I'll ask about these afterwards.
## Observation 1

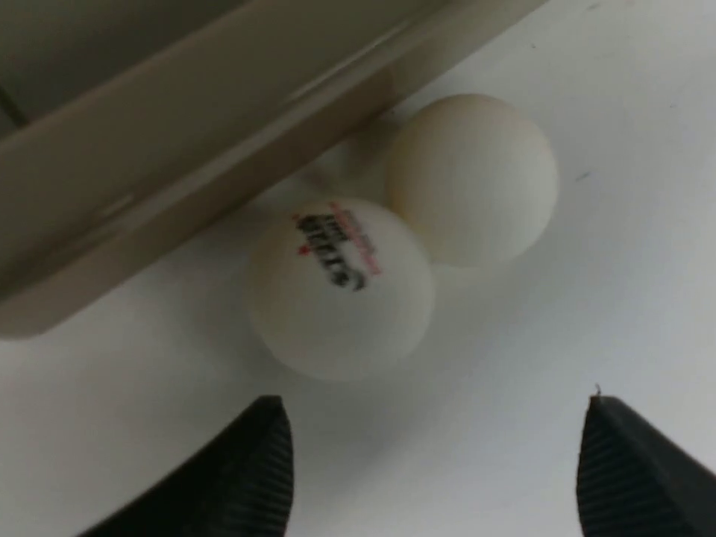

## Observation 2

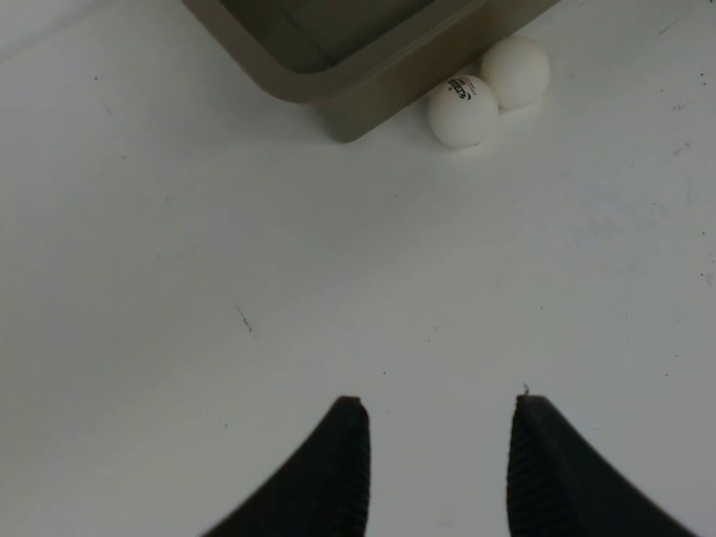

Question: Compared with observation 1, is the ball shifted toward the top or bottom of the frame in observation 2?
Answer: top

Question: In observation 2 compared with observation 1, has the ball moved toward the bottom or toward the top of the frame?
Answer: toward the top

